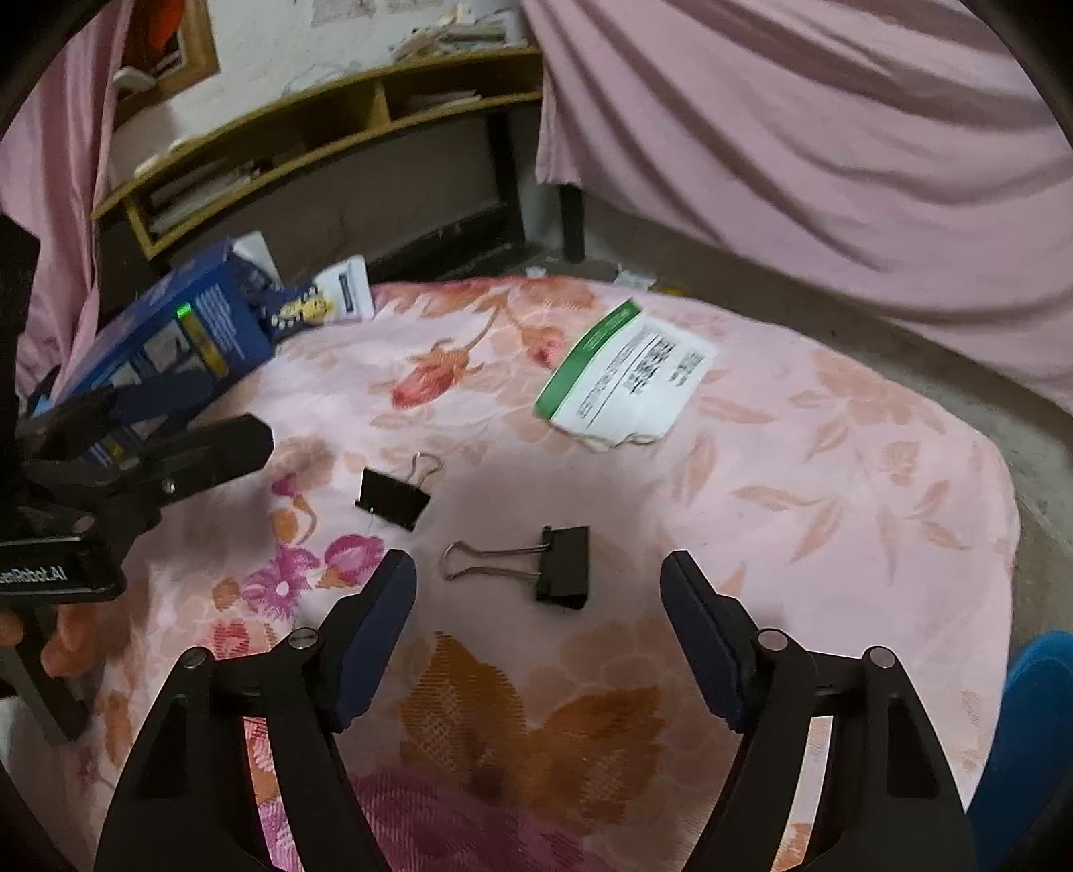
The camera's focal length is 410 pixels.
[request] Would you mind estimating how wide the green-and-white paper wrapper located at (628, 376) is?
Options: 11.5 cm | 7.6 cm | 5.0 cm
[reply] 5.0 cm
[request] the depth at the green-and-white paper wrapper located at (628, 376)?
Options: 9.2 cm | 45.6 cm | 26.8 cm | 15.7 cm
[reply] 15.7 cm
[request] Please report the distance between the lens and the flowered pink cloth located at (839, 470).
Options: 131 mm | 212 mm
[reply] 131 mm
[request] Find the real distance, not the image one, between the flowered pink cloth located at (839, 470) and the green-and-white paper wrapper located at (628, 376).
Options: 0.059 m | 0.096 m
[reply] 0.096 m
